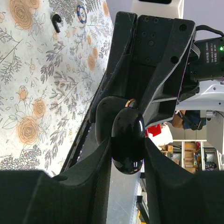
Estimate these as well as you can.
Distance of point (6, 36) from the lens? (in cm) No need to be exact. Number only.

28

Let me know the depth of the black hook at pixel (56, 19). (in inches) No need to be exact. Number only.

15

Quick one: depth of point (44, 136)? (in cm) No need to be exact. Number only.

34

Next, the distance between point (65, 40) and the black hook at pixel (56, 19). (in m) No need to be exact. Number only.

0.04

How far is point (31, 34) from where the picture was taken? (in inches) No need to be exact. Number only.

13

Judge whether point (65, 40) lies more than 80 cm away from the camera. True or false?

False

